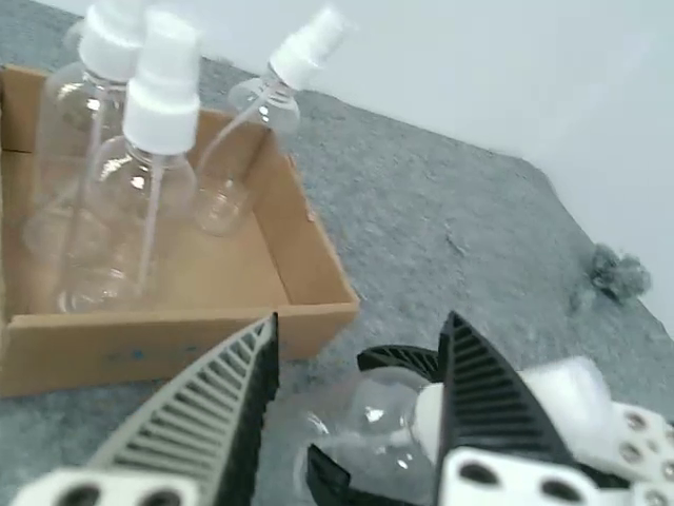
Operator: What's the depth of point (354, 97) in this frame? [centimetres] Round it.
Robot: ~62 centimetres.
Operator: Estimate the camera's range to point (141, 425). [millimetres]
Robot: ~86 millimetres.
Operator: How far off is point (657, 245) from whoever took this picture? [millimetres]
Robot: ~630 millimetres.
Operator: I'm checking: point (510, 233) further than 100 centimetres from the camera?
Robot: No.
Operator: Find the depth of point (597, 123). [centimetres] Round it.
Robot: ~72 centimetres.
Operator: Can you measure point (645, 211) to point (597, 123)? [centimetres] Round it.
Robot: ~16 centimetres.
